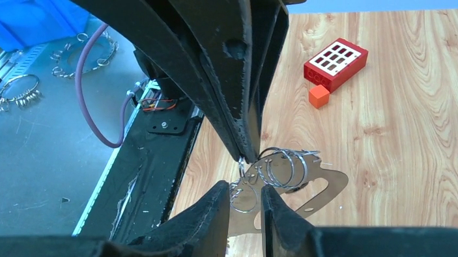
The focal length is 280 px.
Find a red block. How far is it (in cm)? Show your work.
Position in the image: (340, 61)
Edge pixels: (313, 82), (357, 46)
Span in the image = √((357 - 313)² + (82 - 46)²) = 57 px
Actual span ≈ 10.3 cm
Distance = focal length · actual span / span in the image = 280 · 10.3 / 57 = 50.6 cm
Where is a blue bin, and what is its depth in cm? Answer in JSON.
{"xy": [23, 23], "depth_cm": 65.8}
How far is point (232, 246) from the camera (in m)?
0.367
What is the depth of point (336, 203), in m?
0.378
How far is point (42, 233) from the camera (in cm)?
41.4
